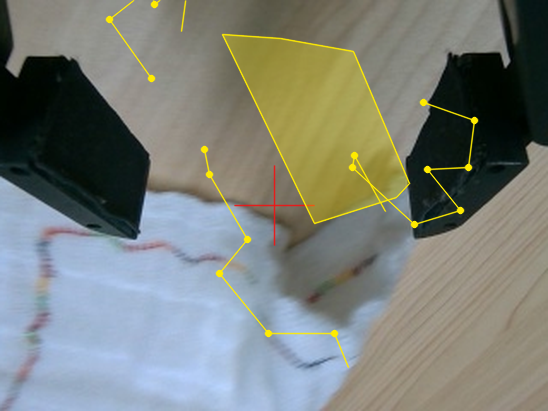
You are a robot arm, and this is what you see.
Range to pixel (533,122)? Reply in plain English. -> The range from the camera to pixel (533,122) is 6.2 cm.
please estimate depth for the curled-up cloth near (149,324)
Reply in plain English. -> The depth at the curled-up cloth near (149,324) is 19.2 cm.
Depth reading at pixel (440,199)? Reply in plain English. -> Relative to the camera, pixel (440,199) sits at a depth of 8.2 cm.
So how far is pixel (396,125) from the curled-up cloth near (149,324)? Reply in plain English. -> The direct distance between pixel (396,125) and the curled-up cloth near (149,324) works out to 15.2 cm.
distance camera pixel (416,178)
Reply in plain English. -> Pixel (416,178) has a depth from the camera of 9.5 cm.
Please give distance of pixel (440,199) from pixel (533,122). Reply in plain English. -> A string stretched from pixel (440,199) to pixel (533,122) would measure 2.5 cm.
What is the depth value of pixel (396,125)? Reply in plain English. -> Pixel (396,125) has a depth from the camera of 14.4 cm.
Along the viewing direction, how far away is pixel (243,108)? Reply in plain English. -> In this image, the depth of pixel (243,108) is roughly 14.3 cm.
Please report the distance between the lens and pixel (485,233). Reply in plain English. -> The image puts pixel (485,233) at a depth of 16.5 cm.
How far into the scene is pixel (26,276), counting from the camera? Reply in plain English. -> The distance between the lens and pixel (26,276) is 18.1 cm.
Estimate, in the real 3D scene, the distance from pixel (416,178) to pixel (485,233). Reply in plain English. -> The vector from pixel (416,178) to pixel (485,233) has a length of 9.5 cm.
